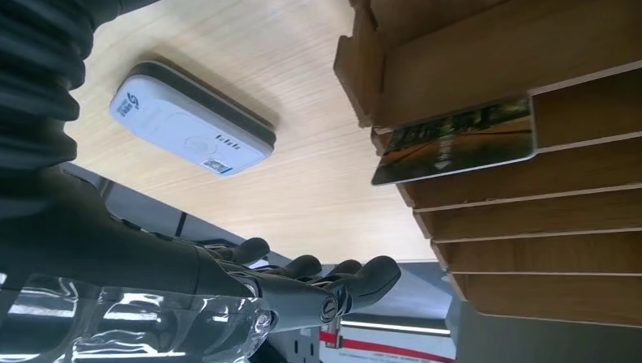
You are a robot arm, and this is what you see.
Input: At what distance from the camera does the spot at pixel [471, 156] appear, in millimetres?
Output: 115 millimetres
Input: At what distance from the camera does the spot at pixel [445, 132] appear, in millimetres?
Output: 135 millimetres
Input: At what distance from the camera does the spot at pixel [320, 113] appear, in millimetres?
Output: 290 millimetres
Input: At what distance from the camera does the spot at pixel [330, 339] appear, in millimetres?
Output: 1881 millimetres
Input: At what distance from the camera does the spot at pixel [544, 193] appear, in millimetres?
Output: 151 millimetres
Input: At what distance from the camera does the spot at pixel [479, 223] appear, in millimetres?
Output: 185 millimetres
